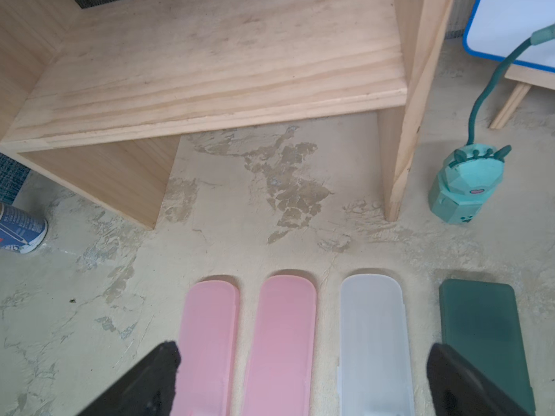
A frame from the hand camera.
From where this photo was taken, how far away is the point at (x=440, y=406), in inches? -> 3.2
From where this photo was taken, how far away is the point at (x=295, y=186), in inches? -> 16.7
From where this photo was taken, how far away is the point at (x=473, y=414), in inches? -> 2.6
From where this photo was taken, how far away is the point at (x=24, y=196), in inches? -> 23.7
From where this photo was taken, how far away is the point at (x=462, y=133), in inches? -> 14.8
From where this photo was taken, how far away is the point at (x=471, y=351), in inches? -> 10.1
